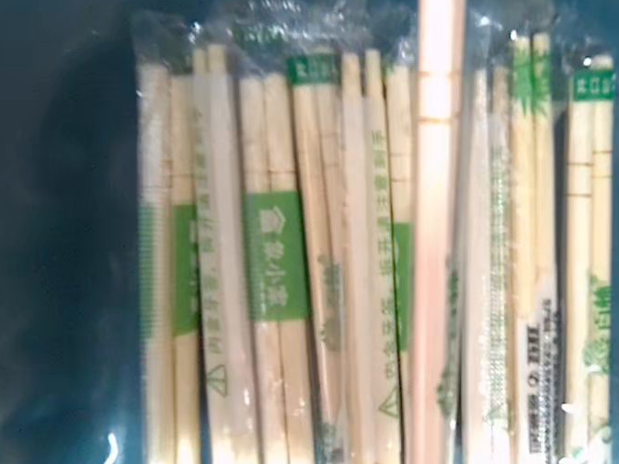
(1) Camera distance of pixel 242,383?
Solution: 141 mm
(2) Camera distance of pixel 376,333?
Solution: 133 mm
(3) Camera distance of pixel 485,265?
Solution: 128 mm
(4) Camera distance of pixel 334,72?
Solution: 135 mm
